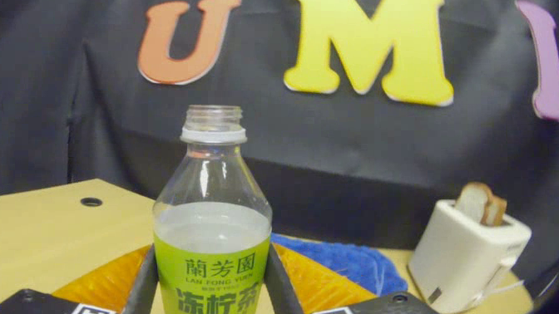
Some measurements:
depth to the point at column 173, row 290 ... 113mm
depth of the point at column 9, row 95 ... 516mm
the point at column 77, row 214 range from camera ... 441mm
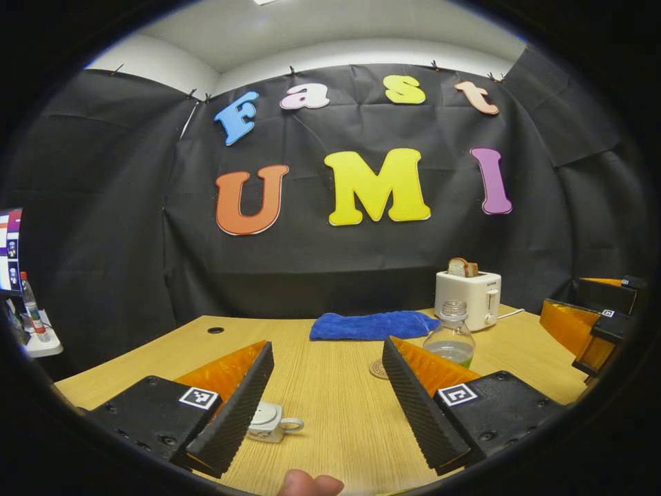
depth to the tabletop near column 332, row 406 ... 247mm
depth of the point at column 449, row 217 ... 652mm
the point at column 352, row 220 range from camera ... 695mm
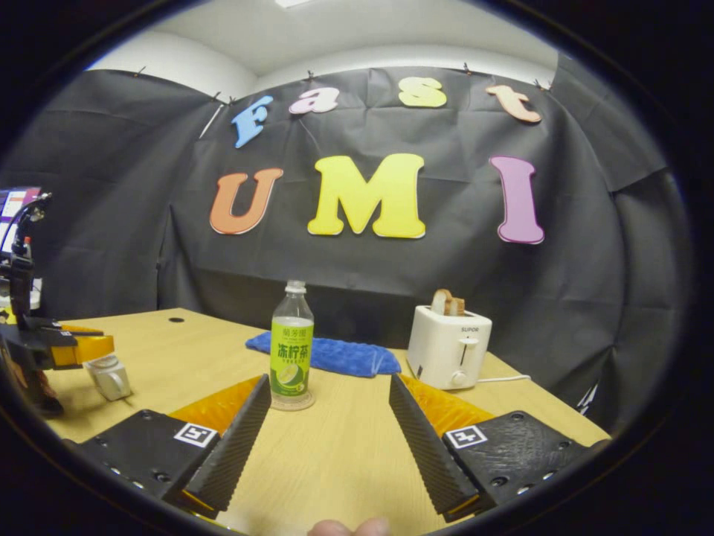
depth to the point at column 446, row 355 ... 373mm
depth of the white toaster near column 449, row 348 ... 371mm
the point at column 297, row 437 range from camera ... 221mm
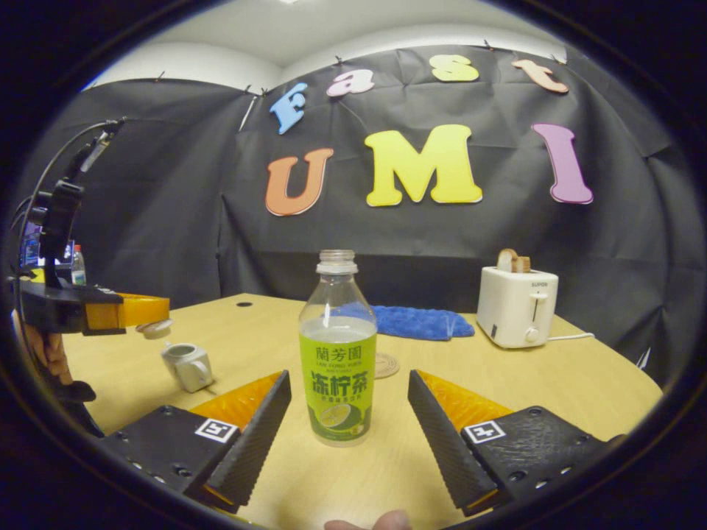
depth to the point at column 253, row 356 ... 364mm
depth of the open teapot near column 188, row 366 ... 225mm
the point at column 303, row 402 range from camera ... 242mm
